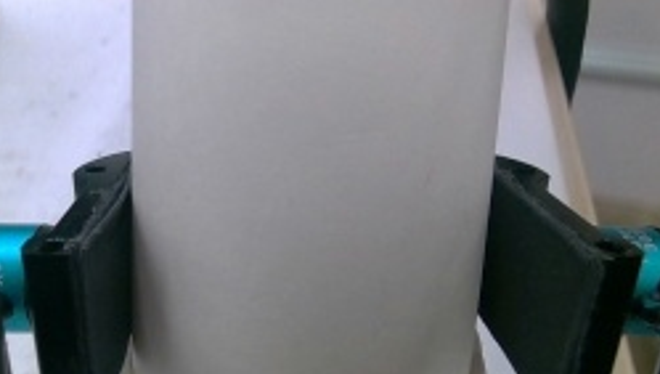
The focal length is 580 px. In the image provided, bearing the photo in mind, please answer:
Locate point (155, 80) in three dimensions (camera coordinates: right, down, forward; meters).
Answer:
(-0.024, -0.015, 0.077)

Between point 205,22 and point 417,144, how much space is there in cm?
3.1

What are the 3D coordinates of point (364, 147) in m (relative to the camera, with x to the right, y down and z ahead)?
(0.004, -0.005, 0.073)

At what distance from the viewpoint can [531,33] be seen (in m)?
0.309

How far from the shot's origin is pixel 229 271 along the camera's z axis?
7.7cm

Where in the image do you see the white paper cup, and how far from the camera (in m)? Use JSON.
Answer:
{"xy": [314, 165], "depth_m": 0.073}

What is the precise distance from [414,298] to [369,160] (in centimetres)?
2.1

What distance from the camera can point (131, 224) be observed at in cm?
8.8

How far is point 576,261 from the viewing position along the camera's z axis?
0.081 metres

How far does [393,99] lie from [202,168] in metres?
0.026

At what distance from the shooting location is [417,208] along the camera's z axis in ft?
0.257

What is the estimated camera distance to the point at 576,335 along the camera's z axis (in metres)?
0.081

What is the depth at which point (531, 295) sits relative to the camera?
0.089 m

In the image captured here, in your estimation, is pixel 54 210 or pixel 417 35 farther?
pixel 54 210

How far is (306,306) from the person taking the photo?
0.253 feet

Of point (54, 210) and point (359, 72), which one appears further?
point (54, 210)

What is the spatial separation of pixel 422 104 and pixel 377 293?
0.026 meters
